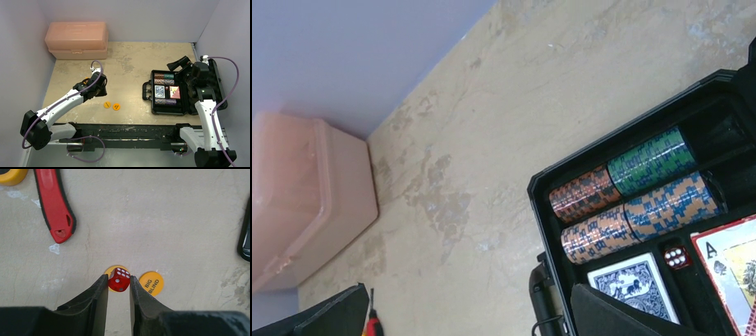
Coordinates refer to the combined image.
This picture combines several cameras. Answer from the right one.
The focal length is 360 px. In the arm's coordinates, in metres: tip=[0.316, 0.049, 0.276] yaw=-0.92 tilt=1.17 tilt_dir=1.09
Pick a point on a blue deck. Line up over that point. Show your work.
Blue deck: at (636, 283)
Where the gripper would land: (661, 290)
Gap right in the image ≈ -0.020 m
Gap up in the image ≈ 0.005 m
Image right, in the arm's axes = (cos(yaw), sin(yaw)) = (cos(-0.92), sin(-0.92)) = (0.606, -0.796)
Image up, in the arm's axes = (-sin(yaw), cos(yaw)) = (0.796, 0.606)
Move = gap right * image right + gap up * image up = -0.020 * (0.606, -0.796) + 0.005 * (0.796, 0.606) = (-0.008, 0.019) m
Goal = tip + move = (0.316, 0.049) + (-0.008, 0.019) = (0.308, 0.068) m
Length of the move = sqrt((-0.008)^2 + 0.019^2) = 0.021 m
Lined up before the move (within 0.02 m)? 0.021 >= 0.02, so no
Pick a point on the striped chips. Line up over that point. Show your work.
Striped chips: at (652, 210)
Where the gripper would land: (661, 290)
Gap right in the image ≈ 0.009 m, after correcting for the viewing angle (in raw pixels, the point is left of the landing spot)
Gap up in the image ≈ 0.066 m
Image right, in the arm's axes = (cos(yaw), sin(yaw)) = (cos(-0.92), sin(-0.92)) = (0.606, -0.796)
Image up, in the arm's axes = (-sin(yaw), cos(yaw)) = (0.796, 0.606)
Move = gap right * image right + gap up * image up = 0.009 * (0.606, -0.796) + 0.066 * (0.796, 0.606) = (0.058, 0.033) m
Goal = tip + move = (0.316, 0.049) + (0.058, 0.033) = (0.374, 0.082) m
Length of the move = sqrt(0.058^2 + 0.033^2) = 0.067 m
Lined up before the move (within 0.02 m)? 0.067 >= 0.02, so no
